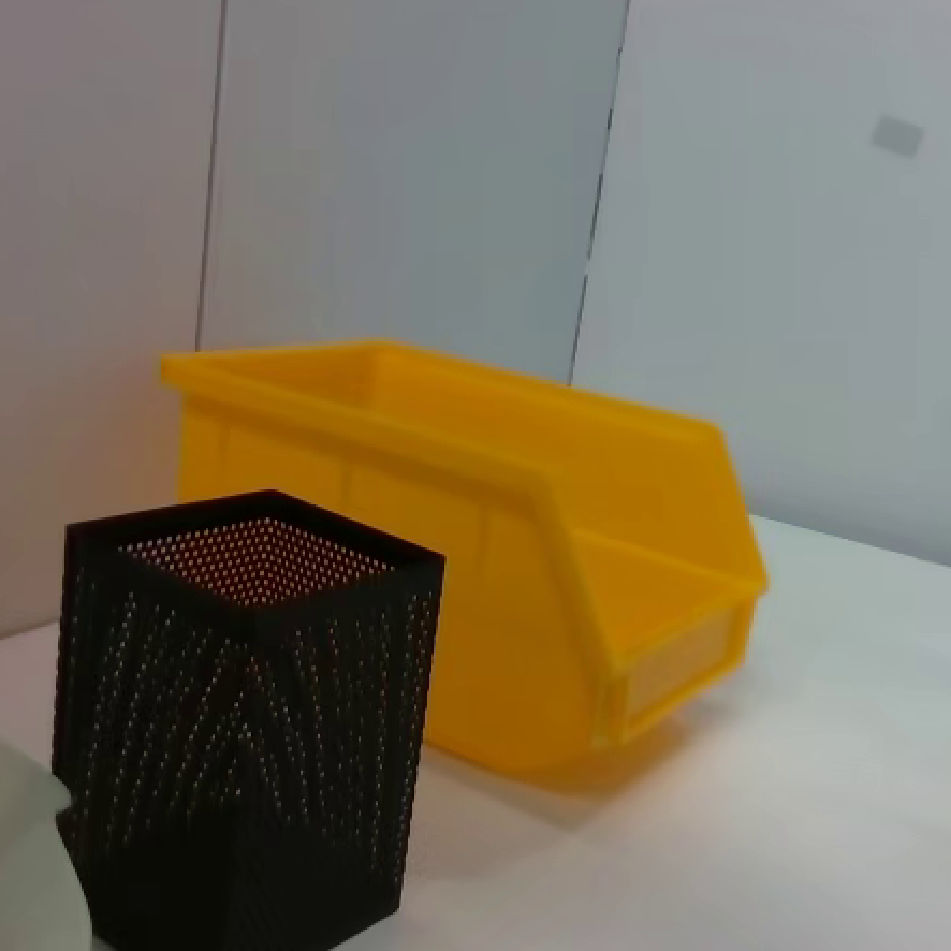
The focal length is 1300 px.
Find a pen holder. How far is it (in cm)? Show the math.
Location: (241, 726)
Opposite edges: (54, 712), (422, 736)
Size in the image = √((422 - 54)² + (736 - 712)²) = 369 px
Real size ≈ 9.8 cm
Distance = focal length × real size / size in the image = 1300 × 9.8 / 369 = 34.5 cm
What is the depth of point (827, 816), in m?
0.492
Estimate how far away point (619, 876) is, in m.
0.429
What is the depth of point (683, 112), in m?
0.915
